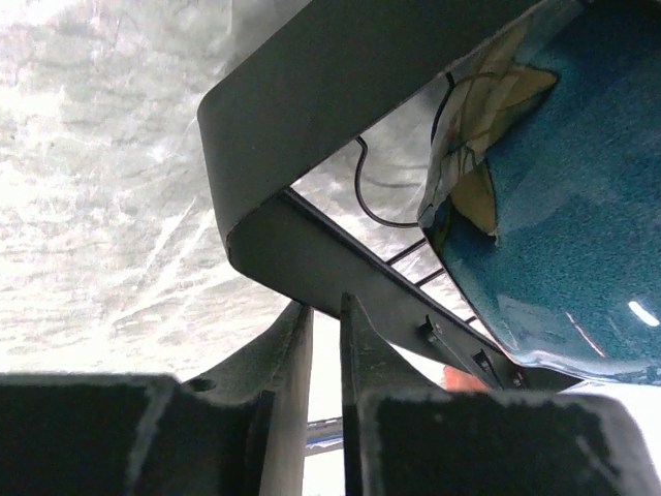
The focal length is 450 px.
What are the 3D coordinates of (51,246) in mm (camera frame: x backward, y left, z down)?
(-181, 111, -1)

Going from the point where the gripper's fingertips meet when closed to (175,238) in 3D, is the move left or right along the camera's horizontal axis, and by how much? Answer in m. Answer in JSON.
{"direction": "left", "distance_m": 0.067}

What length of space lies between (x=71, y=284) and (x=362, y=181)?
5.42 inches

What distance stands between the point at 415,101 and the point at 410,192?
0.055m

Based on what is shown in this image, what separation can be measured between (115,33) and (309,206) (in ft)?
0.256

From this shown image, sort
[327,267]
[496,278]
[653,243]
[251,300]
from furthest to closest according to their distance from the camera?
[251,300]
[327,267]
[496,278]
[653,243]

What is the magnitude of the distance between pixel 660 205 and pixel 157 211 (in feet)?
0.546

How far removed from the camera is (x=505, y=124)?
9.8 cm

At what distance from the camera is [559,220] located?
0.092 metres

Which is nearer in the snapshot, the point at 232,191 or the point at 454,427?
the point at 454,427

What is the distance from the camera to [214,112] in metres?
0.116

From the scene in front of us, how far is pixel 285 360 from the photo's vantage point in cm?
8.8

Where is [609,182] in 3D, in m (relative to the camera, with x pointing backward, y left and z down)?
(-0.085, -0.055, -0.013)

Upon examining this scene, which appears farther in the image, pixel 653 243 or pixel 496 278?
pixel 496 278

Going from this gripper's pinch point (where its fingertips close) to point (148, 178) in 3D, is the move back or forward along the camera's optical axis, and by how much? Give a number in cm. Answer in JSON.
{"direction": "forward", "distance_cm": 1.9}

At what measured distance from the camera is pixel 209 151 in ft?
0.373

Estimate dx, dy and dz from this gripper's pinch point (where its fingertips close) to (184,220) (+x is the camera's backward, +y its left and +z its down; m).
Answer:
(-0.041, 0.061, -0.030)

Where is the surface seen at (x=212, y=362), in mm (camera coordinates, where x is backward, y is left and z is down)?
(-300, 79, 76)

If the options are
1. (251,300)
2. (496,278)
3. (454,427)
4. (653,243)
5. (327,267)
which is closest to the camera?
(454,427)

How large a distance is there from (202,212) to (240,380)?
126 millimetres

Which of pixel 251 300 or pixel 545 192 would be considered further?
pixel 251 300

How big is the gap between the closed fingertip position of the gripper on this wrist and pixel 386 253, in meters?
0.114

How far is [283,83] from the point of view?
10.2cm

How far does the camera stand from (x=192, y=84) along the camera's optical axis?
5.70 inches

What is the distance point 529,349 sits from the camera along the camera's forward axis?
0.116 m

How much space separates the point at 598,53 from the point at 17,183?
174mm

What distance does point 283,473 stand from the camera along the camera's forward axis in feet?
0.198
